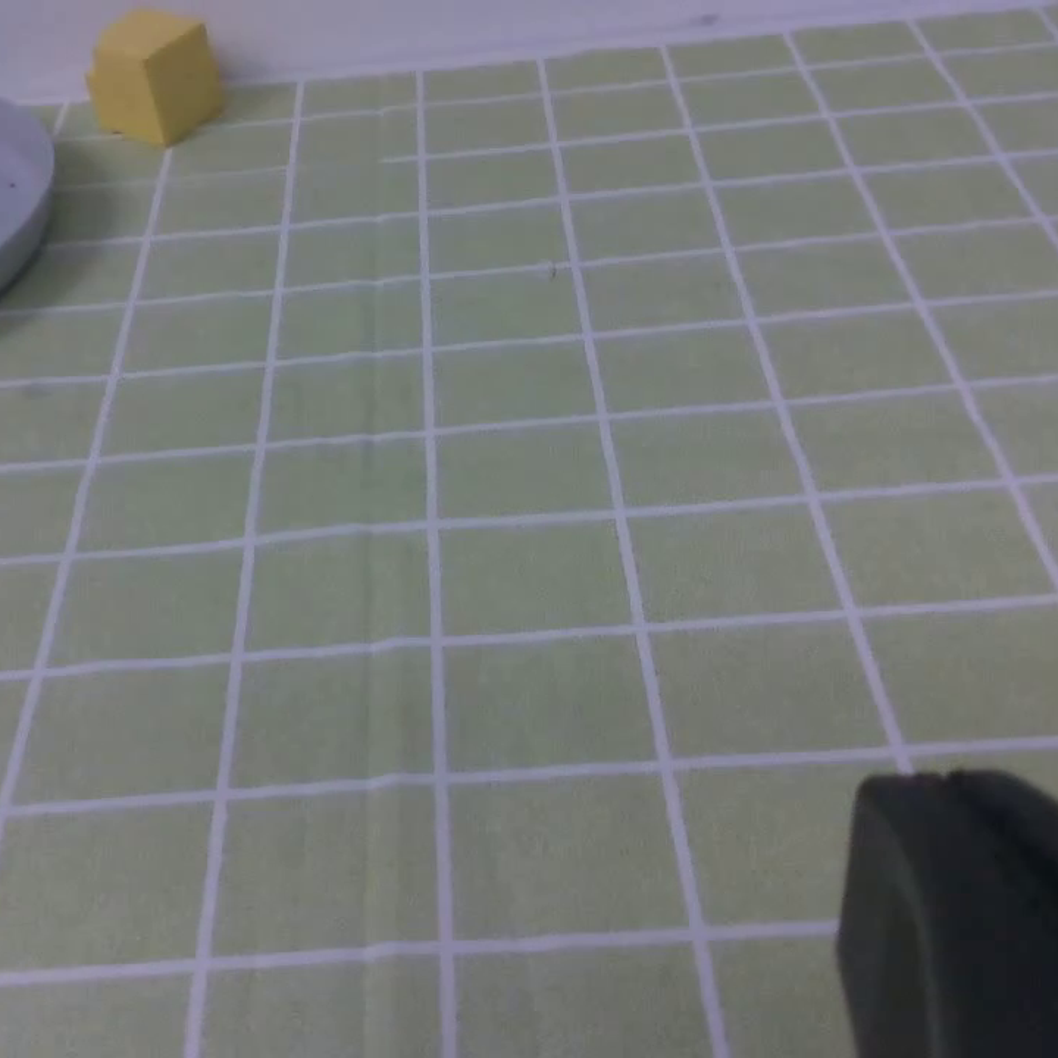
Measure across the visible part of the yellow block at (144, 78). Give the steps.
True size ≈ 4.8 cm
Endpoints: (90, 92), (214, 61)
Size in the image = sqrt((214 - 90)^2 + (92 - 61)^2) = 128 px
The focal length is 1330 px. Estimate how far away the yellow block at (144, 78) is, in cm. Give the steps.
Depth = focal length * true size / size in the image = 1330 * 4.8 / 128 = 49.9 cm
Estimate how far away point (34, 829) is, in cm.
28.4
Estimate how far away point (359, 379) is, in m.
0.388
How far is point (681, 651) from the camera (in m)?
0.302
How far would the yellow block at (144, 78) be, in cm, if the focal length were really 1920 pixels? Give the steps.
Depth = focal length * true size / size in the image = 1920 * 4.8 / 128 = 72.0 cm
